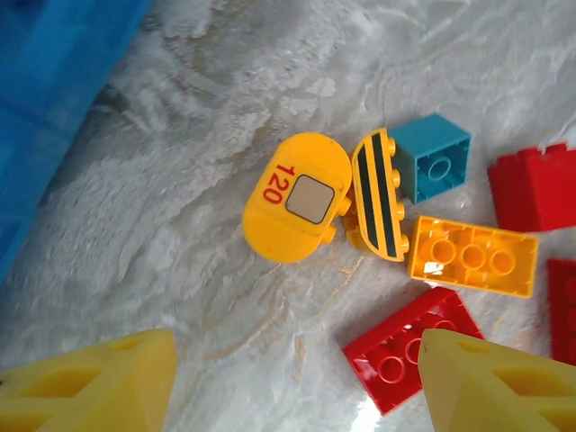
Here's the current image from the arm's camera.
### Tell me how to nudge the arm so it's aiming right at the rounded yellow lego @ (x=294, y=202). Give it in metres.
0.001 left; 0.008 up

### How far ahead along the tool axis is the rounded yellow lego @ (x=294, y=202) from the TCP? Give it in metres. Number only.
0.079

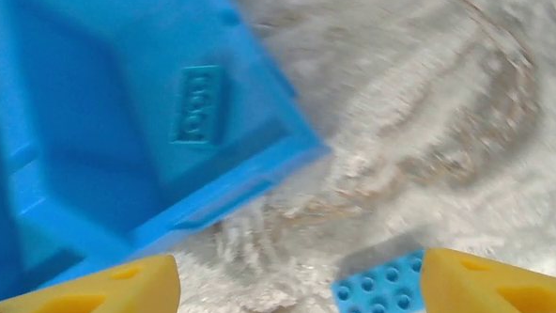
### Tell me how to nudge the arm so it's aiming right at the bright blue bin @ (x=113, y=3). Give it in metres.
0.165 left; 0.035 up

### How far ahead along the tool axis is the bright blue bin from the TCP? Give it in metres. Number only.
0.279

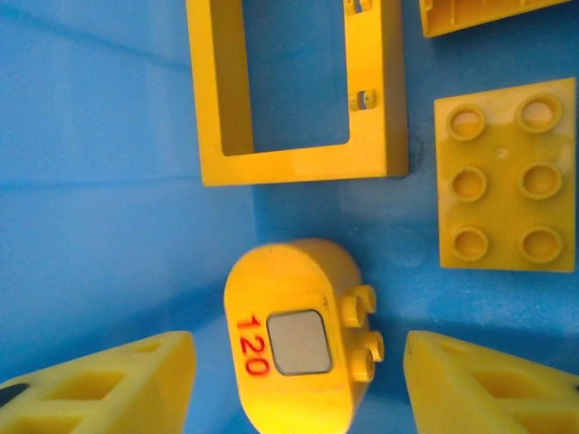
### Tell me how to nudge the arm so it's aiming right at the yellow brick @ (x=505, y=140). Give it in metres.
0.052 right; 0.051 up

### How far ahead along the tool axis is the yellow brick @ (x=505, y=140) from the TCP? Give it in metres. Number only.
0.021

